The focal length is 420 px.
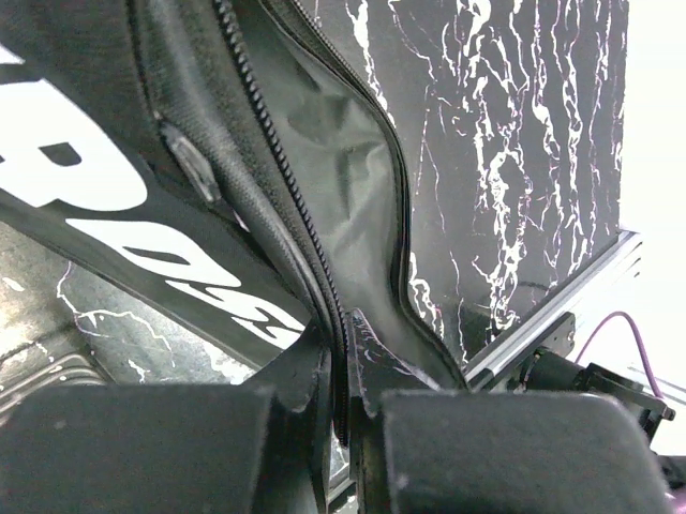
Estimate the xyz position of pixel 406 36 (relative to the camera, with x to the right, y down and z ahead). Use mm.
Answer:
(47, -170, 315)

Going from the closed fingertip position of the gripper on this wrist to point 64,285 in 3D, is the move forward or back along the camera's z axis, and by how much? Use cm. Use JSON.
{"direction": "forward", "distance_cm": 8.0}

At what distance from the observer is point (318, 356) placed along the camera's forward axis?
9.8 cm

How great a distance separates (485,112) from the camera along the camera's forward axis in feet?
1.263

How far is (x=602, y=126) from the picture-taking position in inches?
20.14

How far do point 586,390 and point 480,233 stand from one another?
0.763ft

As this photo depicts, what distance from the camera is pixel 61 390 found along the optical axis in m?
0.035

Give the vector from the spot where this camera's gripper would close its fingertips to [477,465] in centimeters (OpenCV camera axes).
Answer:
(1.2, -0.3, -11.6)

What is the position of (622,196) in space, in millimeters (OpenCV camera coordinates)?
(398, -93, 593)

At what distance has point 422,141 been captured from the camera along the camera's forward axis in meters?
0.351

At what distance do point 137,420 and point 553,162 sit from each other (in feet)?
1.706

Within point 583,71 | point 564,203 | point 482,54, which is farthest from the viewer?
point 564,203

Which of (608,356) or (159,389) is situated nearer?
(159,389)

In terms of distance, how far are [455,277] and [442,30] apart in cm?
22.4

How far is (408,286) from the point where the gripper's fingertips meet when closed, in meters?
0.244

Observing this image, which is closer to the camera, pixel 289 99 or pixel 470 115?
pixel 289 99

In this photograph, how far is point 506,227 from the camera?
1.479 feet

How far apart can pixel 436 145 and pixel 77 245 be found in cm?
27.8

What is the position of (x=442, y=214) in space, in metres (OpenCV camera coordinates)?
(0.090, -0.043, 0.388)

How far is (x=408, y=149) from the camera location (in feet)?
1.129

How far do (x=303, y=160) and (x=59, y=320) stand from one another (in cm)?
16.6

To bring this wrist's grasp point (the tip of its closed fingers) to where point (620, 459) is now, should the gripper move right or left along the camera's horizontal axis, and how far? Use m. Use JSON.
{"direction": "right", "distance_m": 0.022}

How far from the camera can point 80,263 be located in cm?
22.9

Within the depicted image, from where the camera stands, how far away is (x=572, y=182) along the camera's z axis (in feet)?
1.659

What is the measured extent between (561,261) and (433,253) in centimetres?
24.6

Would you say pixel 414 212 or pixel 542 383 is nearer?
pixel 414 212

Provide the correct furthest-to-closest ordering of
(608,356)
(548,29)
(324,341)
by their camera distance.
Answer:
(608,356), (548,29), (324,341)
